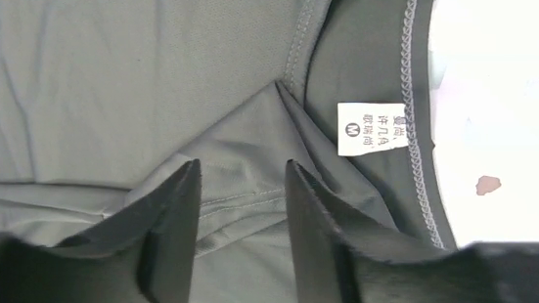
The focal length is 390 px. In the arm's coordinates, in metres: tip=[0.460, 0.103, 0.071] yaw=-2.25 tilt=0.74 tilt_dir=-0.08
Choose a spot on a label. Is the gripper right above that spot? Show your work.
Label: pixel (369, 127)
Spot straight below the gripper: (294, 130)
Error right in the image ≈ 0.037 m
Error up in the image ≈ 0.007 m
Image right, in the arm's axes = (cos(yaw), sin(yaw)) = (cos(-2.25), sin(-2.25)) = (-0.628, -0.778)
Image up, in the arm's axes = (-sin(yaw), cos(yaw)) = (0.778, -0.628)
Move = error right × image right + error up × image up = 0.037 × (-0.628, -0.778) + 0.007 × (0.778, -0.628) = (-0.018, -0.033) m
Target = tip + move = (0.460, 0.103) + (-0.018, -0.033) = (0.442, 0.070) m
Length of the move = √((-0.018)² + (-0.033)²) = 0.038 m
Lined up (within 0.02 m)? 0.038 ≥ 0.02, so no
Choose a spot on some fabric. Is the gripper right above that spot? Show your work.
Fabric: pixel (123, 32)
Spot straight below the gripper: (294, 130)
Error right in the image ≈ -0.109 m
Error up in the image ≈ 0.047 m
Image right, in the arm's axes = (cos(yaw), sin(yaw)) = (cos(-2.25), sin(-2.25)) = (-0.628, -0.778)
Image up, in the arm's axes = (-sin(yaw), cos(yaw)) = (0.778, -0.628)
Move = error right × image right + error up × image up = -0.109 × (-0.628, -0.778) + 0.047 × (0.778, -0.628) = (0.105, 0.055) m
Target = tip + move = (0.460, 0.103) + (0.105, 0.055) = (0.565, 0.158) m
Length of the move = √(0.105² + 0.055²) = 0.119 m
Lined up (within 0.02 m)? 0.119 ≥ 0.02, so no
